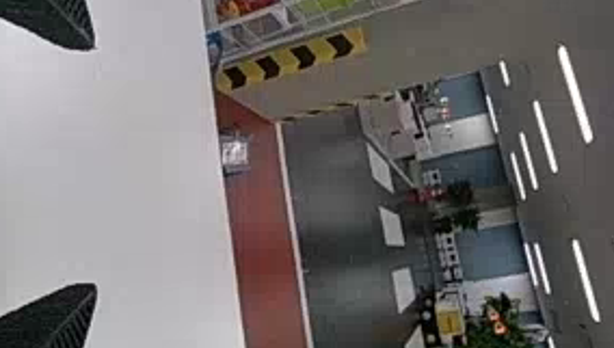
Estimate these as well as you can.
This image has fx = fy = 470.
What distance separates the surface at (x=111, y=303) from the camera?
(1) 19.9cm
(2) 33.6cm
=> 2
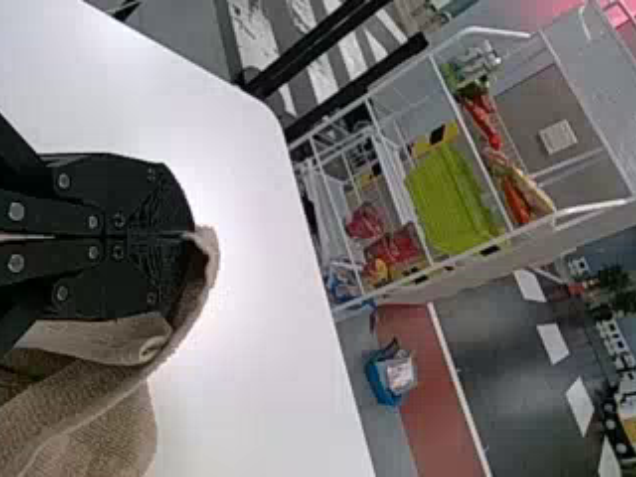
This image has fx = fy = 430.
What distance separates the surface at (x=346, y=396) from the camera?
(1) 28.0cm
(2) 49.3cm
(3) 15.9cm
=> 2
